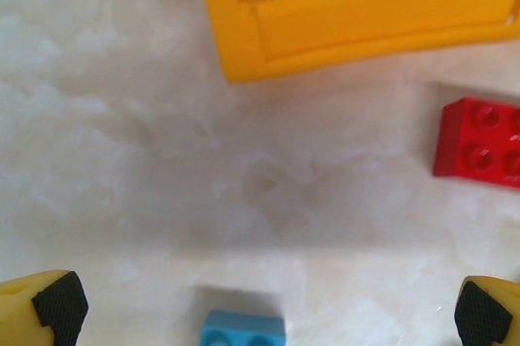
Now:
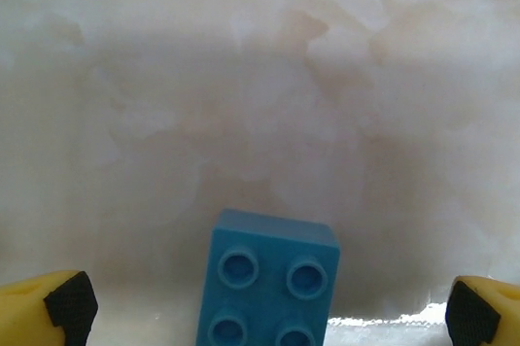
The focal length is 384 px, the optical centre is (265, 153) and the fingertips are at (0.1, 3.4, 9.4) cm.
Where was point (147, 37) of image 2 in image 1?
[157, 194]
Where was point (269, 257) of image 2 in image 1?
[239, 345]
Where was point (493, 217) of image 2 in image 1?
[398, 308]
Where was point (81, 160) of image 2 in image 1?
[110, 279]
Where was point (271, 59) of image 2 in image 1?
[239, 206]
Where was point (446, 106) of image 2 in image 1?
[359, 232]
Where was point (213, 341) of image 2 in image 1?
out of view
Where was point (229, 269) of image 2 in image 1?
out of view
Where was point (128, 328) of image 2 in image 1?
out of view
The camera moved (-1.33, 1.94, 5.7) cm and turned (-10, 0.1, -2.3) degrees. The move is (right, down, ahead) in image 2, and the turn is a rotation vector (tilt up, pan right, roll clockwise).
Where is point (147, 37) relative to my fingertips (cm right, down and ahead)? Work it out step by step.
Same point in image 1: (157, 194)
Lens distortion: small
Corrected for the turn = (157, 194) rotated by (10, -0.1, 2.3) degrees = (156, 122)
Shift in y = 122 - 37 = 85 px
Pixels from centre = 122 - 153 = -31 px
Depth = (focal length · move down - pixels from centre · move ahead) / shift = (384 · 1.94 - (-31) · 5.7) / 85 = (744.96 - (-176.7)) / 85 = 921.66 / 85 = 10.8 cm
Right of the camera = (x - centre x) · depth / focal length = (147 - 265) · 10.8 / 384 = -3.3 cm
Down from the camera = (y - centre y) · depth / focal length = (37 - 153) · 10.8 / 384 = -3.3 cm
Offset = (right, down, depth) - fingertips = (-3.3, -3.3, 10.8) - (0.1, 3.4, 9.4) = (-3.4, -6.7, 1.4) cm
Between the fingers? no
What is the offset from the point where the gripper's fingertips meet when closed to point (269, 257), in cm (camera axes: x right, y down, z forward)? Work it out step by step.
Same point in image 1: (239, 345)
Lens distortion: small
Corrected for the turn = (239, 345) rotated by (10, -0.1, 2.3) degrees = (234, 266)
Shift in x = 234 - 269 = -35 px
Pixels from centre = 234 - 265 = -31 px
Depth = (focal length · move right - pixels from centre · move ahead) / shift = (384 · (-1.33) - (-31) · 5.7) / (-35) = (-510.72 - (-176.7)) / (-35) = -334.02 / (-35) = 9.5 cm
Right of the camera = (x - centre x) · depth / focal length = (269 - 265) · 9.5 / 384 = 0.1 cm
Down from the camera = (y - centre y) · depth / focal length = (257 - 153) · 9.5 / 384 = 2.6 cm
Offset = (right, down, depth) - fingertips = (0.1, 2.6, 9.5) - (0.1, 3.4, 9.4) = (0.0, -0.8, 0.1) cm
Between the fingers? maybe
